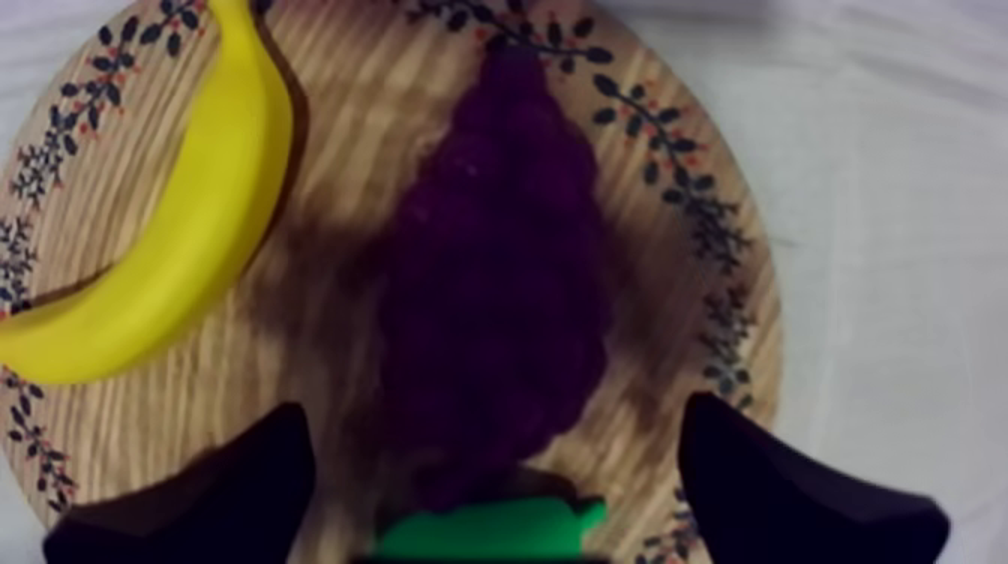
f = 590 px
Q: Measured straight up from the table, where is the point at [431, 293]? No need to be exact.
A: Roughly 0.04 m
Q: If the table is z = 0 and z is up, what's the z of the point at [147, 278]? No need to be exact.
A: Roughly 0.03 m
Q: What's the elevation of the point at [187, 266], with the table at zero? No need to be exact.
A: Roughly 0.03 m
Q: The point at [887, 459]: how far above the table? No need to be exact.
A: Roughly 0.00 m
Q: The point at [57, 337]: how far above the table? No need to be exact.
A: Roughly 0.03 m
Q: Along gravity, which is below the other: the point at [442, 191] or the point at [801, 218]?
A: The point at [801, 218]
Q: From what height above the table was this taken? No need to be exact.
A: Roughly 0.18 m
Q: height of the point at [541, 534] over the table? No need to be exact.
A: Roughly 0.03 m
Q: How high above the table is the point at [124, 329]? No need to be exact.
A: Roughly 0.03 m
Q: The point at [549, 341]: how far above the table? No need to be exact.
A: Roughly 0.04 m
